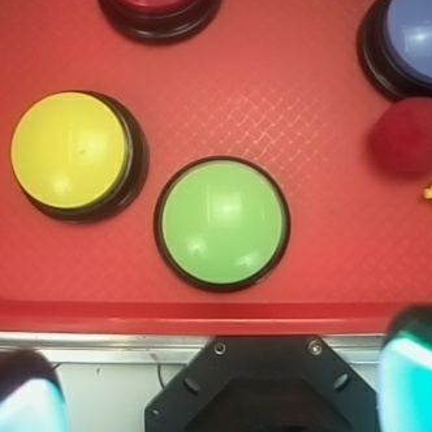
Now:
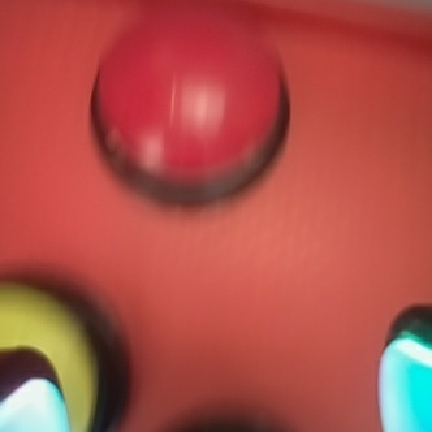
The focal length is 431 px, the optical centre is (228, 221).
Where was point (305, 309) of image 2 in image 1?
[254, 97]
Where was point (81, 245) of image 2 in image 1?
[106, 82]
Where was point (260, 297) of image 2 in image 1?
[225, 94]
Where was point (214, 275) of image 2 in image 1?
[193, 86]
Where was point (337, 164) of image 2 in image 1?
[261, 4]
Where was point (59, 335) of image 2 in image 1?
[104, 115]
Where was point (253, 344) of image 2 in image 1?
[225, 124]
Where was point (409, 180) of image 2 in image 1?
[310, 6]
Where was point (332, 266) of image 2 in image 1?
[268, 68]
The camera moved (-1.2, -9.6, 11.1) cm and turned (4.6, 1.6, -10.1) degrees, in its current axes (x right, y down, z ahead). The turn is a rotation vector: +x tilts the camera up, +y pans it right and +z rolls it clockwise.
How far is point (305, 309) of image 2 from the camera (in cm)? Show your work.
In image 1: (254, 97)
Lens distortion: small
Without the rotation = (254, 97) rotated by (-4.6, -1.6, 10.1) degrees = (259, 139)
Disparity in y = 139 − 309 = -170 px
Pixels from centre = 139 − 221 = -82 px
Depth = (focal length × move down − pixels from centre × move ahead) ÷ disparity = (431 × (-9.6) − (-82) × 11.1) ÷ (-170) = (-4137.6 − (-910.2)) ÷ (-170) = -3227.4 ÷ (-170) = 19.0 cm
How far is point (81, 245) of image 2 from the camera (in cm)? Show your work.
In image 1: (106, 82)
Lens distortion: small
Without the rotation = (106, 82) rotated by (-4.6, -1.6, 10.1) degrees = (119, 99)
Disparity in y = 99 − 245 = -146 px
Pixels from centre = 99 − 221 = -122 px
Depth = (focal length × move down − pixels from centre × move ahead) ÷ disparity = (431 × (-9.6) − (-122) × 11.1) ÷ (-146) = (-4137.6 − (-1354.2)) ÷ (-146) = -2783.4 ÷ (-146) = 19.1 cm
